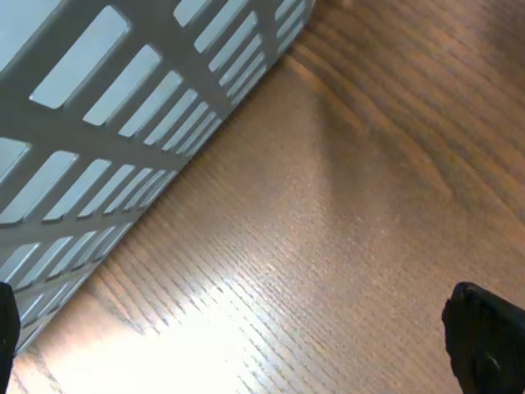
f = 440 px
**How much further along its pointing direction must the tool tip go to reach the level of the grey basket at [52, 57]? I need it in inches.**
0.5 inches

**From the wrist cam's point of view, where is the grey basket relative to the gripper's aim, horizontally and vertically?
[A] right by 1.3 inches, then down by 2.0 inches
[B] right by 1.3 inches, then up by 2.0 inches
[C] left by 1.3 inches, then down by 2.0 inches
[D] left by 1.3 inches, then up by 2.0 inches**
[D]

